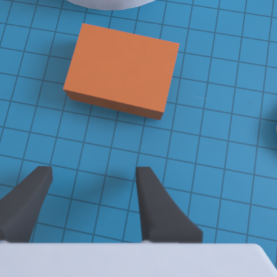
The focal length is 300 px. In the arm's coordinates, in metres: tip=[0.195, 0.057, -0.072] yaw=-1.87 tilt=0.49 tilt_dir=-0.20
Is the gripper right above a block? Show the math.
Block: at (121, 71)
Where the gripper would land: (96, 174)
Offset right in the image ≈ 0.012 m
Offset up in the image ≈ 0.045 m
Image right, in the arm's axes = (cos(yaw), sin(yaw)) = (cos(-1.87), sin(-1.87)) = (-0.295, -0.956)
Image up, in the arm's axes = (-sin(yaw), cos(yaw)) = (0.956, -0.295)
Move = offset right · image right + offset up · image up = 0.012 · (-0.295, -0.956) + 0.045 · (0.956, -0.295) = (0.039, -0.025) m
Goal = tip + move = (0.195, 0.057) + (0.039, -0.025) = (0.234, 0.032) m
Length of the move = √(0.039² + (-0.025)²) = 0.046 m
Lined up (within 0.02 m)? 0.046 ≥ 0.02, so no
